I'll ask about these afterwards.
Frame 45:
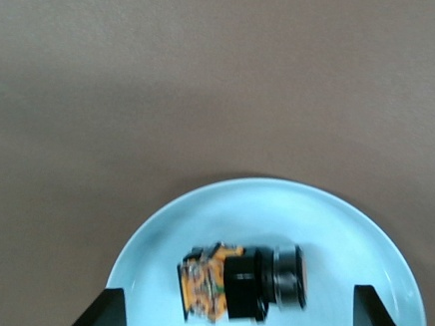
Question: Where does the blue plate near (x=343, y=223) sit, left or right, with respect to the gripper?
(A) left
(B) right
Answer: B

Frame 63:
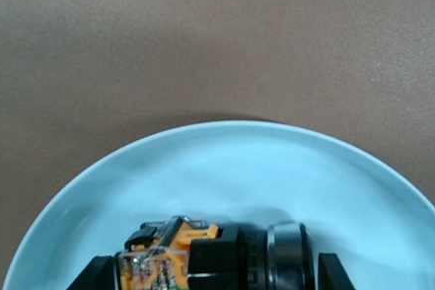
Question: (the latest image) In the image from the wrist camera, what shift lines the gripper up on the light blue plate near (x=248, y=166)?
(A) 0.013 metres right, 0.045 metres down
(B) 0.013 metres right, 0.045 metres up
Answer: B

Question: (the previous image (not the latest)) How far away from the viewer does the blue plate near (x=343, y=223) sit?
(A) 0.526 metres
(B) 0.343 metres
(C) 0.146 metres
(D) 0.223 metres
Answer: D

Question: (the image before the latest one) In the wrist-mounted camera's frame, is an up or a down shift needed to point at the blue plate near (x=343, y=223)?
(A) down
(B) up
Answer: B

